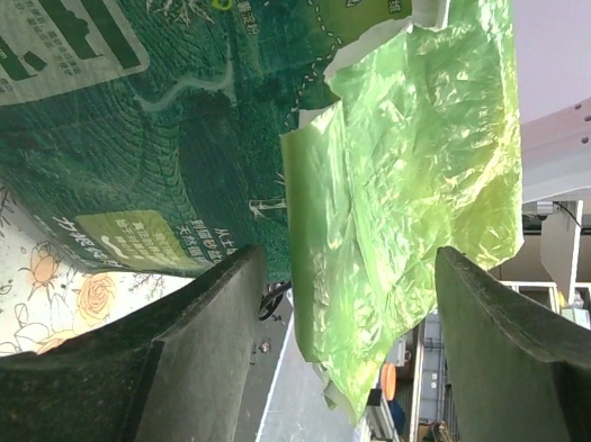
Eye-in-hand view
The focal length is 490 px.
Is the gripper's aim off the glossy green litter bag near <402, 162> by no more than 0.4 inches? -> No.
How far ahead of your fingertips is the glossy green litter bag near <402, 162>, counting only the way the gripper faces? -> The glossy green litter bag near <402, 162>: 0.023 meters.
